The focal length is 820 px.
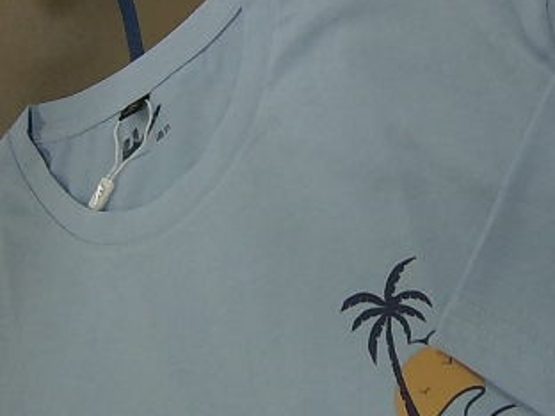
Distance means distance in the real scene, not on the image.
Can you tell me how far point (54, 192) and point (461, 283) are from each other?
25.1 cm

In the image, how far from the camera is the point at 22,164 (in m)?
0.487

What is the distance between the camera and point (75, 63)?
1.565 feet

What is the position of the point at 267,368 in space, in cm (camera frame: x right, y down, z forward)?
(-0.4, 6.8, 35.8)

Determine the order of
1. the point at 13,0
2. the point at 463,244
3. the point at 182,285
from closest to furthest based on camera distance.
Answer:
the point at 463,244, the point at 182,285, the point at 13,0

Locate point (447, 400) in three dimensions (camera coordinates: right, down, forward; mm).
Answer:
(63, 71, 304)

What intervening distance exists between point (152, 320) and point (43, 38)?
19.7 cm

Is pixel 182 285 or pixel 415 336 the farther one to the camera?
pixel 182 285

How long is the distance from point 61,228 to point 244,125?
0.426 ft

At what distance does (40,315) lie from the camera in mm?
455

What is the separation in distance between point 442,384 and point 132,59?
0.245 metres

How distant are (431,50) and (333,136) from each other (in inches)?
2.23

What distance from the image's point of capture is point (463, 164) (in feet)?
1.035

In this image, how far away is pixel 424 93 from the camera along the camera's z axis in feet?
1.087

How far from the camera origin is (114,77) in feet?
1.483

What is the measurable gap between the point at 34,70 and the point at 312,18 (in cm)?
20.1

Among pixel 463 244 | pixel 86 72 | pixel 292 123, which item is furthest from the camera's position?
pixel 86 72

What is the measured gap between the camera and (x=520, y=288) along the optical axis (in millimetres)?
291

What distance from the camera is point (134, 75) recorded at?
1.454 feet

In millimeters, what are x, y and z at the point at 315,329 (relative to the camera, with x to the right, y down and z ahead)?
(16, 50, 345)

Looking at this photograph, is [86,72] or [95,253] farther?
[86,72]

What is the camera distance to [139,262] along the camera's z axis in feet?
1.365

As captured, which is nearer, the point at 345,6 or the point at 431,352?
the point at 431,352
